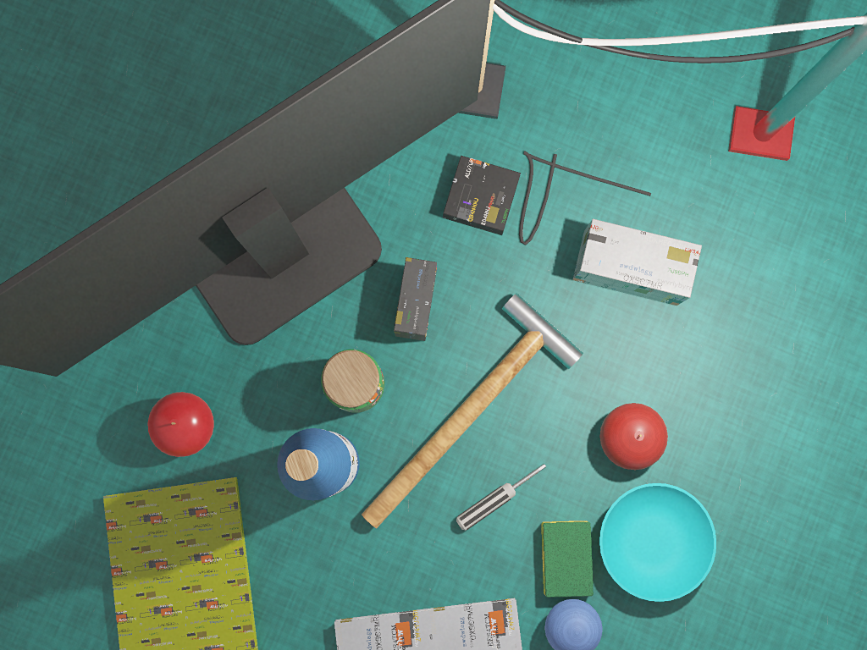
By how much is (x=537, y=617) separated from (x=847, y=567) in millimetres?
379

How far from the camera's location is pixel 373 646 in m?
1.37

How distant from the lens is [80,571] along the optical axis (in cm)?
140.0

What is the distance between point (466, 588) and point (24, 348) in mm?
587

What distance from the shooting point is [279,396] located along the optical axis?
142.5 centimetres

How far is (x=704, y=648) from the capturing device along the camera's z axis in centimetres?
139.2

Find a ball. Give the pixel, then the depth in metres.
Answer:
(573, 626), 1.330 metres

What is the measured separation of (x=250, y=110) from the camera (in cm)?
146.5

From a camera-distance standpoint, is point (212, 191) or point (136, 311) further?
point (136, 311)

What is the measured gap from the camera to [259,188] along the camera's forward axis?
1.16 meters

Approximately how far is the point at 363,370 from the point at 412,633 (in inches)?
12.71

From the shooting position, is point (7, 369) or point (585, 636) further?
point (7, 369)

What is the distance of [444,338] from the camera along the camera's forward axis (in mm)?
1433

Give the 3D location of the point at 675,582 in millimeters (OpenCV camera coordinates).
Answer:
(287, 306, 1382)

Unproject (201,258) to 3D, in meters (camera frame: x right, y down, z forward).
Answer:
(-0.251, -0.072, 1.262)

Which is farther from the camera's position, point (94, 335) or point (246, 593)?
point (246, 593)

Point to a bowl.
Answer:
(658, 542)

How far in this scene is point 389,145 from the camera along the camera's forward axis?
4.325ft

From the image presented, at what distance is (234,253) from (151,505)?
327mm
